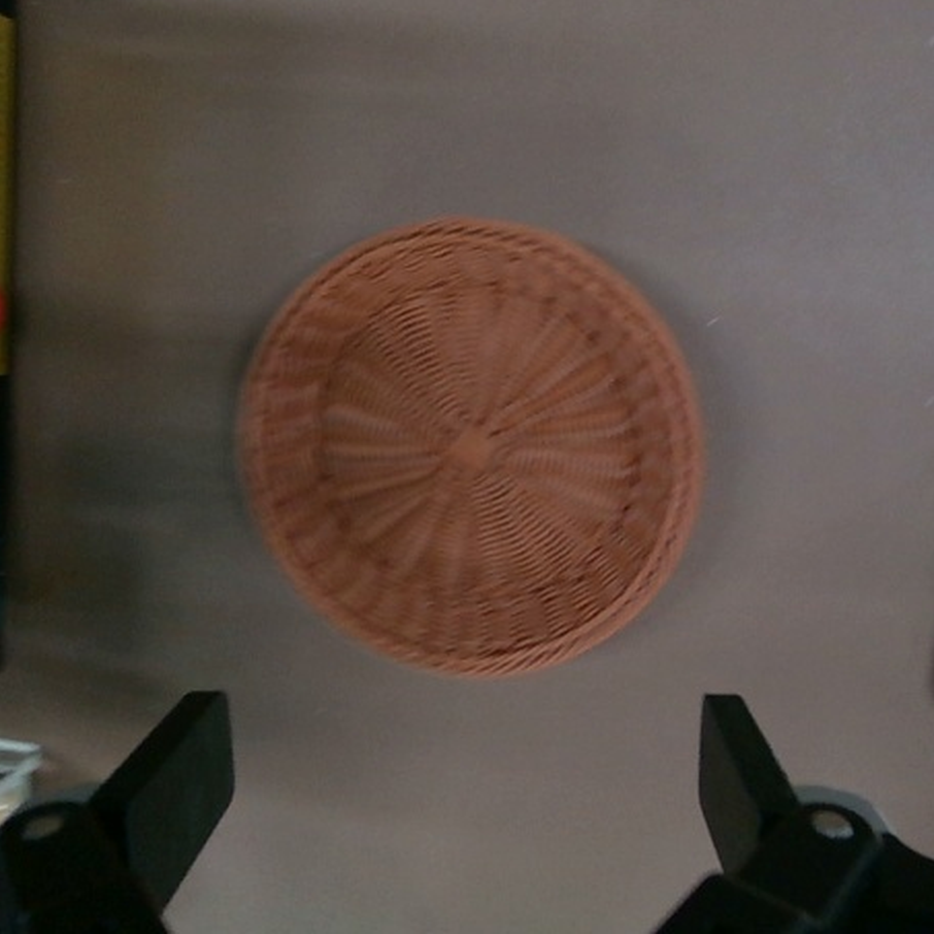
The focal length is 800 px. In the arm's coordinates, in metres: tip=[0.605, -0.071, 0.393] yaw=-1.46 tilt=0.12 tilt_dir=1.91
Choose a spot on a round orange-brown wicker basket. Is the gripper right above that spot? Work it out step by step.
Round orange-brown wicker basket: pixel (473, 446)
Where the gripper would land: (573, 421)
Gap right in the picture ≈ -0.067 m
Gap up in the picture ≈ -0.018 m
Picture right, in the arm's axes = (cos(yaw), sin(yaw)) = (cos(-1.46), sin(-1.46)) = (0.111, -0.994)
Picture up, in the arm's axes = (-sin(yaw), cos(yaw)) = (0.994, 0.111)
Move = gap right × picture right + gap up × picture up = -0.067 × (0.111, -0.994) + (-0.018) × (0.994, 0.111) = (-0.025, 0.065) m
Target = tip + move = (0.605, -0.071) + (-0.025, 0.065) = (0.580, -0.006) m
Length of the move = √((-0.025)² + 0.065²) = 0.070 m
Lined up (within 0.02 m)? 0.070 ≥ 0.02, so no
